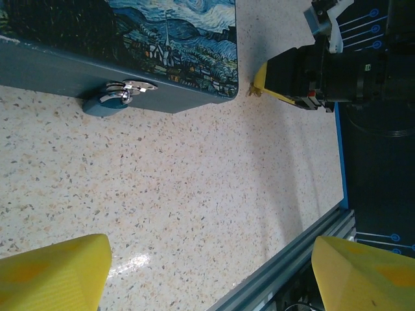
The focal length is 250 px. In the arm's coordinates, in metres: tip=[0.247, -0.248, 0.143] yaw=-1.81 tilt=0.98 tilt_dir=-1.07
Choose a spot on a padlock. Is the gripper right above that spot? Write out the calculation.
Padlock: at (112, 98)
Going straight down, the gripper lands at: (77, 216)
Error right in the picture ≈ 0.007 m
Error up in the picture ≈ 0.085 m
Picture right, in the arm's axes = (cos(yaw), sin(yaw)) = (cos(-1.81), sin(-1.81)) = (-0.237, -0.972)
Picture up, in the arm's axes = (-sin(yaw), cos(yaw)) = (0.972, -0.237)
Move = error right · picture right + error up · picture up = 0.007 · (-0.237, -0.972) + 0.085 · (0.972, -0.237) = (0.081, -0.027) m
New position = tip + move = (0.247, -0.248) + (0.081, -0.027) = (0.328, -0.275) m
Distance to move = √(0.081² + (-0.027)²) = 0.085 m
Lined up (within 0.02 m)? 0.085 ≥ 0.02, so no
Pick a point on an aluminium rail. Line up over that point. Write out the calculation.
Aluminium rail: at (294, 270)
Going straight down, the gripper lands at: (77, 216)
Error right in the picture ≈ 0.345 m
Error up in the picture ≈ -0.115 m
Picture right, in the arm's axes = (cos(yaw), sin(yaw)) = (cos(-1.81), sin(-1.81)) = (-0.237, -0.972)
Picture up, in the arm's axes = (-sin(yaw), cos(yaw)) = (0.972, -0.237)
Move = error right · picture right + error up · picture up = 0.345 · (-0.237, -0.972) + (-0.115) · (0.972, -0.237) = (-0.194, -0.308) m
New position = tip + move = (0.247, -0.248) + (-0.194, -0.308) = (0.053, -0.556) m
Distance to move = √((-0.194)² + (-0.308)²) = 0.364 m
Already lined up (within 0.02 m)? 0.364 ≥ 0.02, so no
